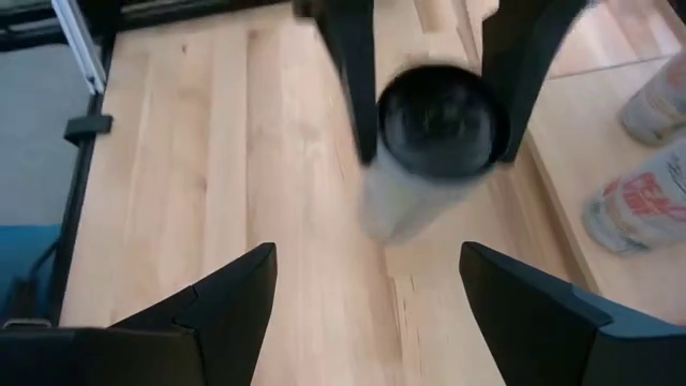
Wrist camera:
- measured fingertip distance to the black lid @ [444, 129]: 6.1 centimetres
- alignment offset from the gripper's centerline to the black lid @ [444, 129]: right: 3.0 centimetres, then up: 3.2 centimetres
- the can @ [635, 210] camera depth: 23.0 centimetres
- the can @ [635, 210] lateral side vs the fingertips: right
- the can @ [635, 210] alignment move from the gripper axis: right: 18.5 centimetres, then down: 3.5 centimetres
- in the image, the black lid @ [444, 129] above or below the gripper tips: above
